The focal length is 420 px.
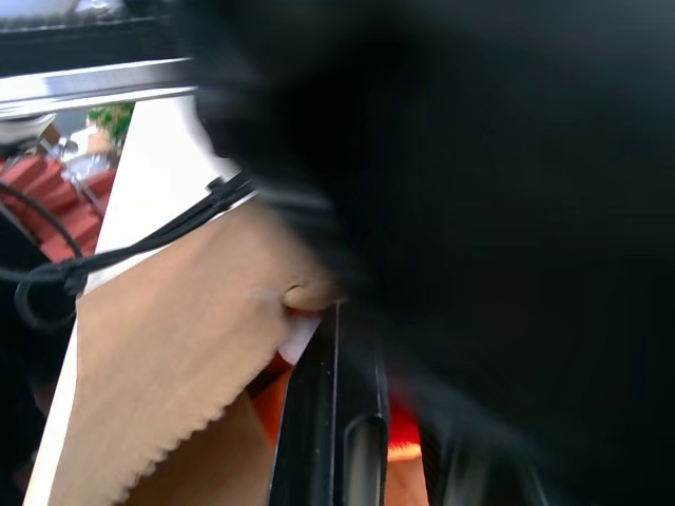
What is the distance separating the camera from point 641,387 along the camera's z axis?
7.3cm

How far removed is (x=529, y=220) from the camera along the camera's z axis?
0.279ft

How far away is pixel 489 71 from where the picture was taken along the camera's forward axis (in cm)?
8.5

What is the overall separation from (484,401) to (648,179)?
0.056 meters

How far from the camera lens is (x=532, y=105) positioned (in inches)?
3.28

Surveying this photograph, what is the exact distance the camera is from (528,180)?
8.5 cm

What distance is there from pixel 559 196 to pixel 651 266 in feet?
0.068

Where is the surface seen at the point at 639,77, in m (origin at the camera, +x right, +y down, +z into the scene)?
(0.062, -0.035, 0.083)

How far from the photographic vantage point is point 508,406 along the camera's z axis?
7.7 centimetres

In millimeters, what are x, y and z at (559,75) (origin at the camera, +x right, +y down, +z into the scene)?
(48, -37, 86)

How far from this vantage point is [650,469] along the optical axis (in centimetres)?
6.7

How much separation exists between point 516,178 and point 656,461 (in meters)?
0.054

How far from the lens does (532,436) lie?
0.072 m

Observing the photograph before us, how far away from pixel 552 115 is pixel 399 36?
0.035m

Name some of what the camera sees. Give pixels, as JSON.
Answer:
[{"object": "red plush toy", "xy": [401, 439]}]
